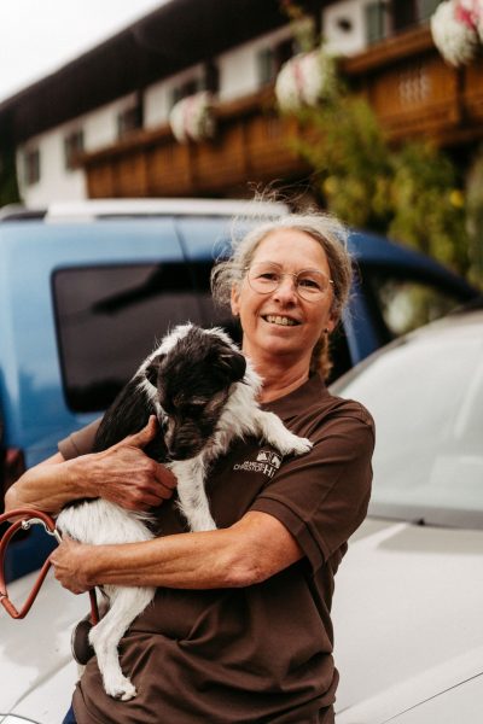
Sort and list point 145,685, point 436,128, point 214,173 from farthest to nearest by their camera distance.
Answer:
point 214,173
point 436,128
point 145,685

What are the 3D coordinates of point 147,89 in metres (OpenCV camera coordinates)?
(-2.27, -6.60, 24.89)

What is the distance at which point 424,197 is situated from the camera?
37.8ft

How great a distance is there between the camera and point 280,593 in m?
2.15

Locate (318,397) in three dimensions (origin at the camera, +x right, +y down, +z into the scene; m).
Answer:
(0.18, 0.09, 2.47)

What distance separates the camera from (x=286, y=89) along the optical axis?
47.3 ft

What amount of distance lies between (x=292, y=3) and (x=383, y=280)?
13797 mm

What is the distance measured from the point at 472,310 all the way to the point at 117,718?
2.69m

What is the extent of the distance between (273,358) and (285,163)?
1506 cm

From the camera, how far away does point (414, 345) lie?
13.9 ft

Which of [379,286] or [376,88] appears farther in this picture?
[376,88]

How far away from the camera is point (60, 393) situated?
178 inches

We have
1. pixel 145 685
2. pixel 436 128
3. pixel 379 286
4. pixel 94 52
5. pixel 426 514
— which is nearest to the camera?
pixel 145 685

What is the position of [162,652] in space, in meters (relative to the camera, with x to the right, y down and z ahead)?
(-0.16, 0.60, 2.11)

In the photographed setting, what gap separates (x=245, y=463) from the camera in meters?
2.26

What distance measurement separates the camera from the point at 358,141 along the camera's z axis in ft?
40.5

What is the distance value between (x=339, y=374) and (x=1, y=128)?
1151 inches

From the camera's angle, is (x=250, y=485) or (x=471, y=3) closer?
(x=250, y=485)

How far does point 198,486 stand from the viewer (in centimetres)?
223

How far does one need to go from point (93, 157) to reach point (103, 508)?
897 inches

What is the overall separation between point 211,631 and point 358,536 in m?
1.26

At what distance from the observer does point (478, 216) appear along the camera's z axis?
35.6 ft

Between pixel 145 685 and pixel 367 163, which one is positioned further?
pixel 367 163
